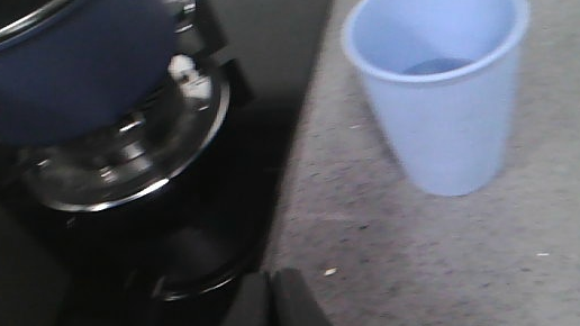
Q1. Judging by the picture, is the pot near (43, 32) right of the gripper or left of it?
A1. left

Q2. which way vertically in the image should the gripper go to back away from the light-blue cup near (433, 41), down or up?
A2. down

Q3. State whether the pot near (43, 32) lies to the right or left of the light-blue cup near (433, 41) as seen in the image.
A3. left

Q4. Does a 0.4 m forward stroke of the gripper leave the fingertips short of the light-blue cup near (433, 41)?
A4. no

